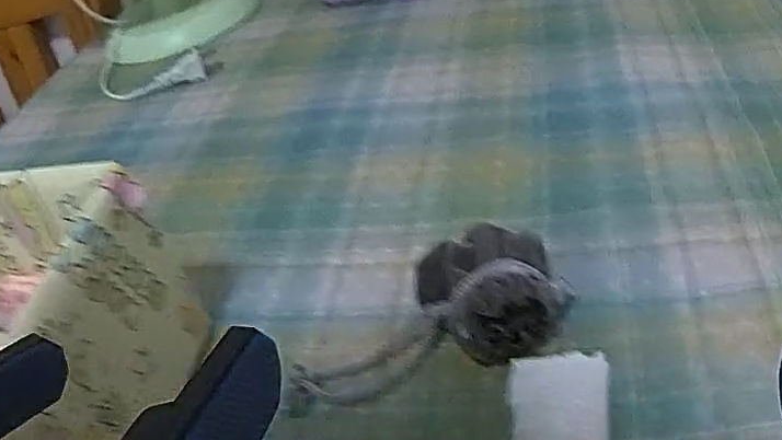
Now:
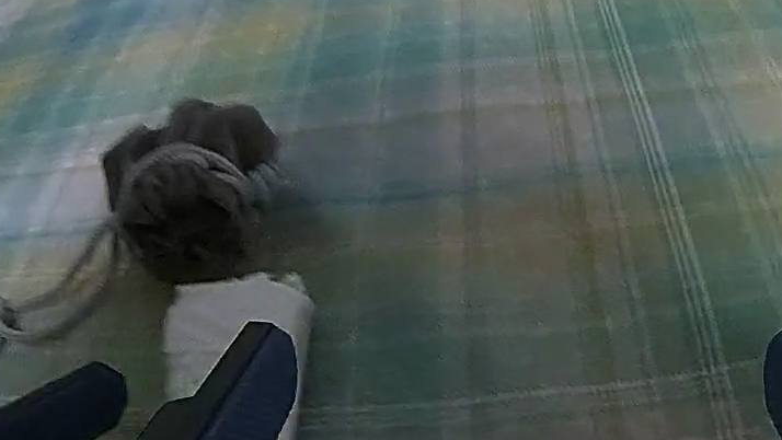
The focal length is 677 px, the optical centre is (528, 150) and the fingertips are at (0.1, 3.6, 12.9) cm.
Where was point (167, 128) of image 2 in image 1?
[478, 246]
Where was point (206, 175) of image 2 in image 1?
[534, 283]
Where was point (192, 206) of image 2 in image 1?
[523, 304]
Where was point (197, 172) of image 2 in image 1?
[528, 280]
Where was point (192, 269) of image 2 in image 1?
[514, 349]
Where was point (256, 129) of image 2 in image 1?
[540, 250]
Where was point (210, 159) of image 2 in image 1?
[529, 271]
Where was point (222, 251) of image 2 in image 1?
[537, 336]
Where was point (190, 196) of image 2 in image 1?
[522, 297]
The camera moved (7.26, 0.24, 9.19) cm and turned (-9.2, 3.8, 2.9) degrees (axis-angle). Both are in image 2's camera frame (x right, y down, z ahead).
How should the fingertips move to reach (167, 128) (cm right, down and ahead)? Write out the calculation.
Same point in image 1: (478, 246)
Lens distortion: too large to triangulate
Depth ≈ 18.5 cm
Right of the camera ≈ -11.0 cm
Down from the camera ≈ -0.7 cm
From the fingertips = (right, down, depth) - fingertips = (-11.0, -0.7, 18.5) - (0.1, 3.6, 12.9) = (-11.1, -4.3, 5.6) cm
Between the fingers? no
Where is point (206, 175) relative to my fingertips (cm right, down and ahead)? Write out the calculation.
Same point in image 1: (534, 283)
Lens distortion: too large to triangulate
Depth ≈ 16.6 cm
Right of the camera ≈ -8.6 cm
Down from the camera ≈ 0.7 cm
From the fingertips = (right, down, depth) - fingertips = (-8.6, 0.7, 16.6) - (0.1, 3.6, 12.9) = (-8.7, -2.9, 3.7) cm
Between the fingers? no
